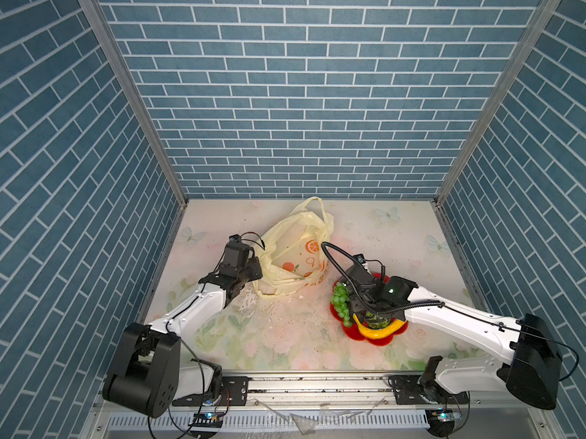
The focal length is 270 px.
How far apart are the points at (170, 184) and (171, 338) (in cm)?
89.0
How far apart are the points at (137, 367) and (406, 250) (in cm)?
94.4
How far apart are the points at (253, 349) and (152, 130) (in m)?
0.839
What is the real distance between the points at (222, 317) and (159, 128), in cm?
72.1
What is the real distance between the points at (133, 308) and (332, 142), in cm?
92.0
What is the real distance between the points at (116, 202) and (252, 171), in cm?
50.6
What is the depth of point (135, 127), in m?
0.937
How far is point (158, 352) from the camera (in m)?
0.421
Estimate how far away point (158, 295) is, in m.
0.945
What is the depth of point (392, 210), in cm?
121.2
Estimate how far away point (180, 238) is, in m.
1.099
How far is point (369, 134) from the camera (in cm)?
101.3
